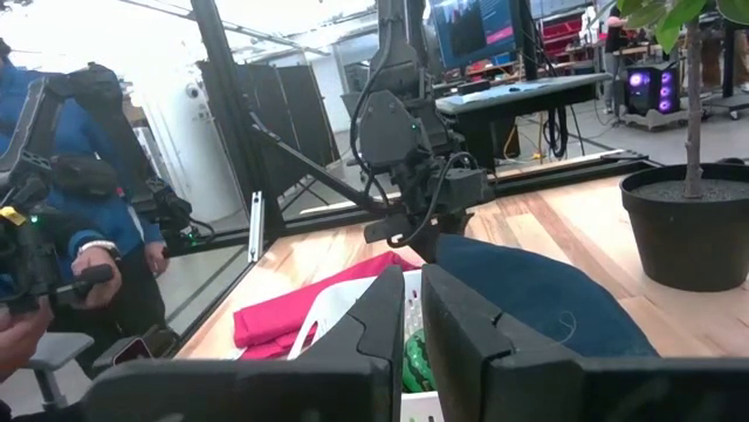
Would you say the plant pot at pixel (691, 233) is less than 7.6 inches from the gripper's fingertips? No.
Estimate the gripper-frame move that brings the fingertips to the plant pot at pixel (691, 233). Right 10.9 inches, down 3.3 inches, forward 8.7 inches.
